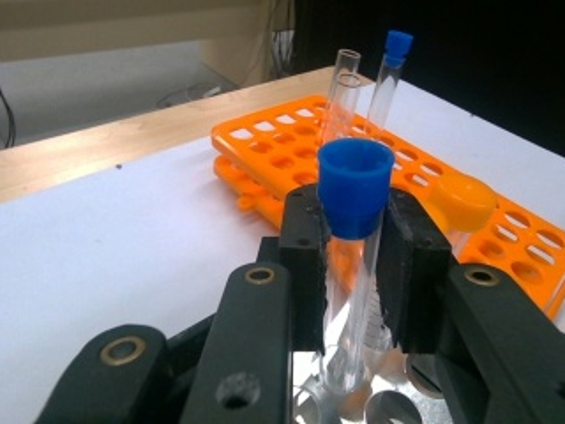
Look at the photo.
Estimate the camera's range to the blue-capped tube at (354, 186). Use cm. ~8.6 cm
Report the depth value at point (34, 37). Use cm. ~123.1 cm
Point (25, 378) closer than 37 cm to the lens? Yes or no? Yes
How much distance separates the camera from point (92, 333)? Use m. ~0.210 m
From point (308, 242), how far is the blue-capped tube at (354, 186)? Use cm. ~1.8 cm
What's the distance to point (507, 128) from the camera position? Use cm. ~100.0 cm
